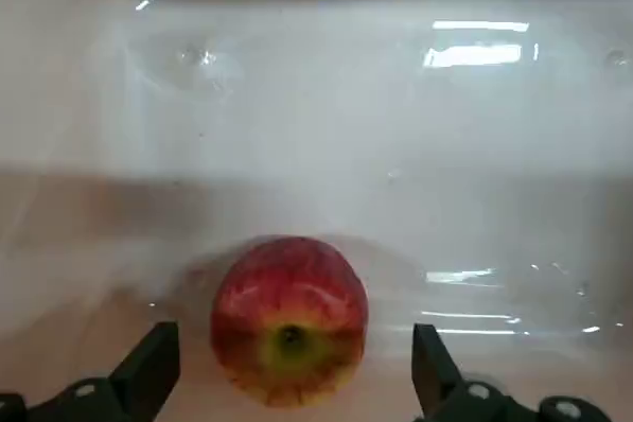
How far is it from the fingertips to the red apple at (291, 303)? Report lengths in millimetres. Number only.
11
